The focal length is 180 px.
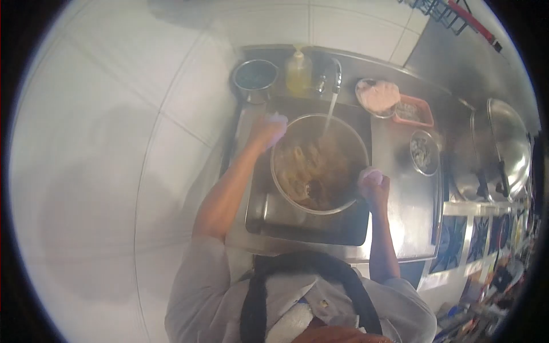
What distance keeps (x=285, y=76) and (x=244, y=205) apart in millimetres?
475

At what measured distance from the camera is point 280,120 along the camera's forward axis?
0.501 metres

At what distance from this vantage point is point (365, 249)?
1.638ft

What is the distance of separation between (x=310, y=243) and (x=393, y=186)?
1.237 ft

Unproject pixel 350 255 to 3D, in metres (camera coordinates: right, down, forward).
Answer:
(0.247, 0.281, 0.516)

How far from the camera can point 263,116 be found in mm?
484

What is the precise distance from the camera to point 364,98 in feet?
1.719

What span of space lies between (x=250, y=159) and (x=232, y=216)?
0.459ft

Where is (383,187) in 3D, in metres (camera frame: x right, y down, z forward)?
(0.294, 0.038, 0.429)

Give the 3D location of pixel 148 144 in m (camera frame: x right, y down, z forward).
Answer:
(-0.260, -0.058, 0.278)

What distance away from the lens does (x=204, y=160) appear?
1.681 feet

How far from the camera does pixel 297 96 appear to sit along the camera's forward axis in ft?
2.031

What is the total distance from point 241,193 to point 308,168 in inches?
12.70

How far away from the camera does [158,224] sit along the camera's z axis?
0.327 m

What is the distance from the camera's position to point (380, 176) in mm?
455

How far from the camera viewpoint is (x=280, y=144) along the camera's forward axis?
0.644m
